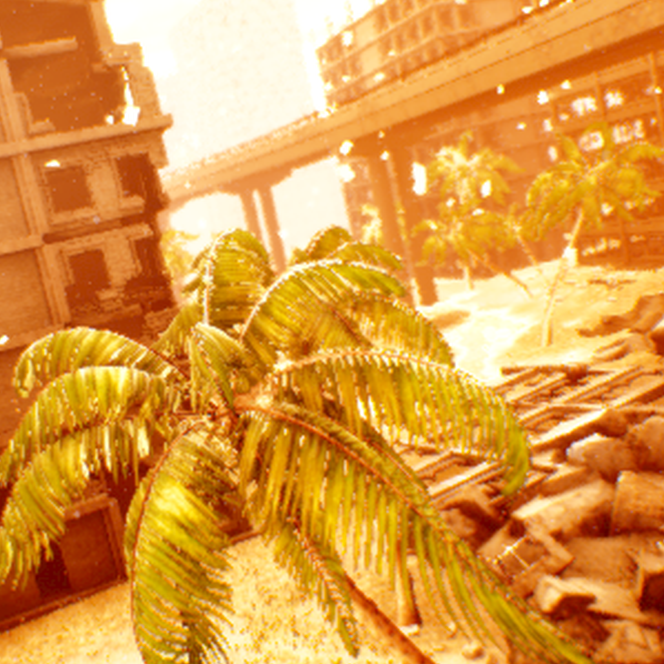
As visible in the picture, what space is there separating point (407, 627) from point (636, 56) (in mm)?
46102

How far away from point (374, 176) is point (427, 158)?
13.2 metres

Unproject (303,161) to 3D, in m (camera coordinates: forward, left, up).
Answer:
(77.49, 3.74, 18.75)

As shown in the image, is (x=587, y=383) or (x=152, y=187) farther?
(x=587, y=383)

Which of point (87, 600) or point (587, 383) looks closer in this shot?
point (87, 600)

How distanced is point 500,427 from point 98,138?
1750 cm

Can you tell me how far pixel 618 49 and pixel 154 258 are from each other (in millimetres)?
32197

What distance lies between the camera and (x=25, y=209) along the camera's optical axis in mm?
22077

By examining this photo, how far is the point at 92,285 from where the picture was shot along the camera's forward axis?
32.9 m

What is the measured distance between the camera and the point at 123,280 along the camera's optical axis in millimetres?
23961

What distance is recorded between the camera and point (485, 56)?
1928 inches

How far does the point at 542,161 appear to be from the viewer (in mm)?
80522

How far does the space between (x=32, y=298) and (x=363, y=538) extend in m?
14.1

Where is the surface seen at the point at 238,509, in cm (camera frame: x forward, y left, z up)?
(2661, 369, -659)

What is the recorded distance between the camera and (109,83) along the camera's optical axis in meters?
27.7

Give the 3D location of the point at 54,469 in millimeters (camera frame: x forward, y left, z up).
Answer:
(10217, 4233, -2078)

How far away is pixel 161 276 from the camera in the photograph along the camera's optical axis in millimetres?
28504

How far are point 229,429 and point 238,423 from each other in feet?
3.51

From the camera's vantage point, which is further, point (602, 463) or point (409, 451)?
point (409, 451)

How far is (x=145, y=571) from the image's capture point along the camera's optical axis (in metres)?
8.41

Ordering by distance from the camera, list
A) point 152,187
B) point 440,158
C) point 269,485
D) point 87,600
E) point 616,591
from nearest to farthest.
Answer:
point 269,485 < point 616,591 < point 87,600 < point 152,187 < point 440,158

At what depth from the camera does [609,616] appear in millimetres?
17136

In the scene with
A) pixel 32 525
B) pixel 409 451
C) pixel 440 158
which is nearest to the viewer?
pixel 32 525
